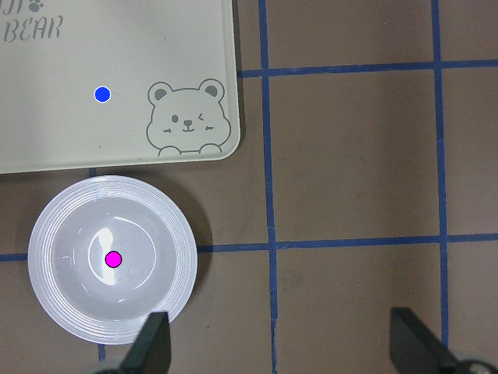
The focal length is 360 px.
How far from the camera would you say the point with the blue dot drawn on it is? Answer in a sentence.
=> The depth is 49.2 cm.
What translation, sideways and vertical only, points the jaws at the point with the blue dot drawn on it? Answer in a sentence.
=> It needs 21.6 cm left and 15.3 cm up.
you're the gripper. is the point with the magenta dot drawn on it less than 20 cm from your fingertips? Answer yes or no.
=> no
